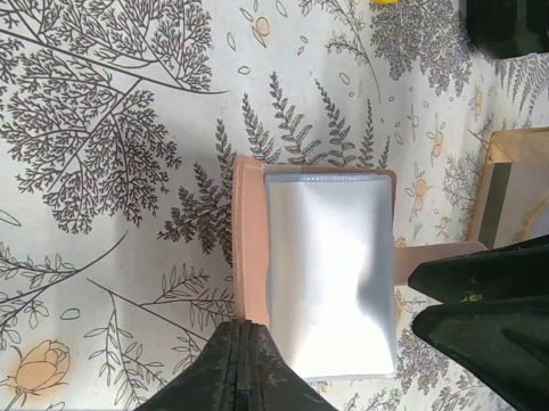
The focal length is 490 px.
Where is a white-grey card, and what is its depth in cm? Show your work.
Pixel: (329, 210)
Endpoints: (328, 173), (333, 377)
Apparent span = √((333 − 328)² + (377 − 173)²) = 204 px
True span ≈ 9.1 cm
Depth = focal length × true span ÷ apparent span = 490 × 9.1 ÷ 204 = 21.9 cm
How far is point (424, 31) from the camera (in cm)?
28.7
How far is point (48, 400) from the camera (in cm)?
16.9
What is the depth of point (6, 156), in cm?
14.8
